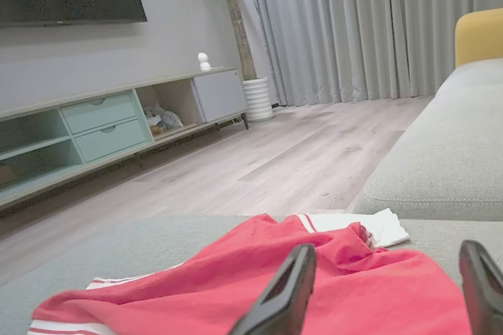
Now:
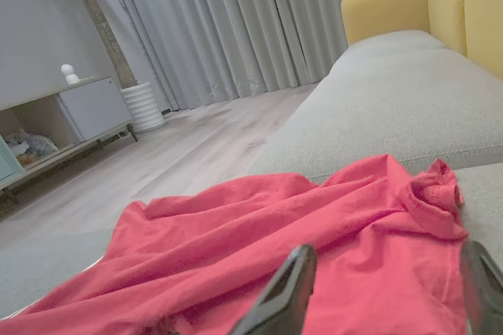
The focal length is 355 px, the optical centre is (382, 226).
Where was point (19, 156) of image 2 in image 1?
[152, 127]
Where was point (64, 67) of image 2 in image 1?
[200, 55]
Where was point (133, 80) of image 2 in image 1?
[254, 74]
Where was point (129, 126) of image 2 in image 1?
[243, 114]
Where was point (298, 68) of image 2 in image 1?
[401, 81]
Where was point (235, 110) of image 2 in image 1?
[337, 113]
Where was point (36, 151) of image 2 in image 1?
[165, 124]
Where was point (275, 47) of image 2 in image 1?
[383, 58]
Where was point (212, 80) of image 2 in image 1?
[320, 82]
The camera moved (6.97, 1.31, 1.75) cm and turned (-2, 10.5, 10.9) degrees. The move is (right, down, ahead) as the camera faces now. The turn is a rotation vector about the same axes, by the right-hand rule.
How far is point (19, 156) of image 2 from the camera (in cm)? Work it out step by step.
Match in image 1: (152, 127)
Lens distortion: too large to triangulate
Depth ≈ 194.4 cm
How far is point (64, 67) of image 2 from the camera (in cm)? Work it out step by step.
Match in image 1: (200, 55)
Lens distortion: too large to triangulate
Depth ≈ 231.3 cm
